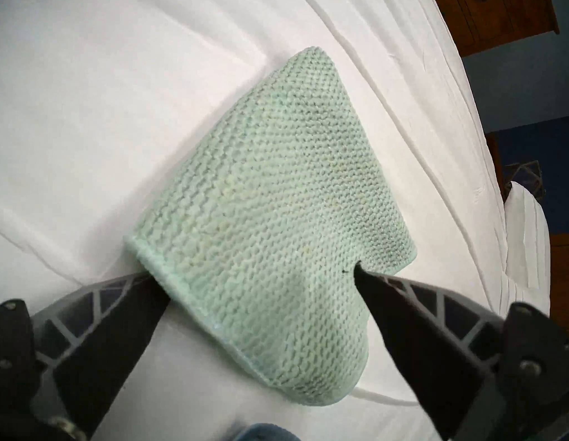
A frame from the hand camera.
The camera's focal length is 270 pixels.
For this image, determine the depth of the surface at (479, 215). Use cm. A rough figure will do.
52
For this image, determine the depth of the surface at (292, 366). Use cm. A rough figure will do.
11
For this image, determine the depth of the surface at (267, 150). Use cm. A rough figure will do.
12
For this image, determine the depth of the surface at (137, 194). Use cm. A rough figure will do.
9
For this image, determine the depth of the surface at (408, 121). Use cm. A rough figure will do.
28
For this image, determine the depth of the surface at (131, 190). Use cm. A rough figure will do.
9
